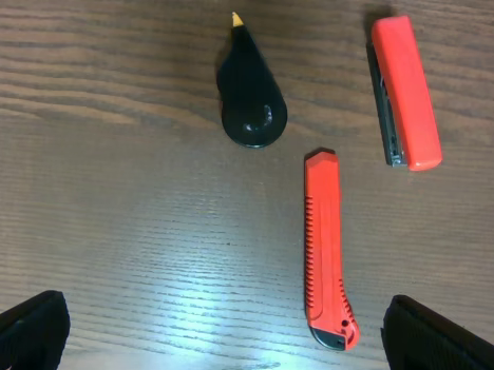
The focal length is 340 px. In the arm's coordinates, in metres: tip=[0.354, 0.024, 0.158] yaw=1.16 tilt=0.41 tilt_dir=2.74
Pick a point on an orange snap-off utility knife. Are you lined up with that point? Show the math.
Orange snap-off utility knife: at (333, 323)
Spot straight below the gripper: (223, 223)
Gap right in the image ≈ 0.082 m
Gap up in the image ≈ -0.072 m
Image right, in the arm's axes = (cos(yaw), sin(yaw)) = (cos(1.16), sin(1.16)) = (0.399, 0.917)
Image up, in the arm's axes = (-sin(yaw), cos(yaw)) = (-0.917, 0.399)
Move = gap right · image right + gap up · image up = 0.082 · (0.399, 0.917) + (-0.072) · (-0.917, 0.399) = (0.099, 0.046) m
Target = tip + move = (0.354, 0.024) + (0.099, 0.046) = (0.453, 0.070) m
Distance to move = √(0.099² + 0.046²) = 0.109 m
Lined up (within 0.02 m)? 0.109 ≥ 0.02, so no
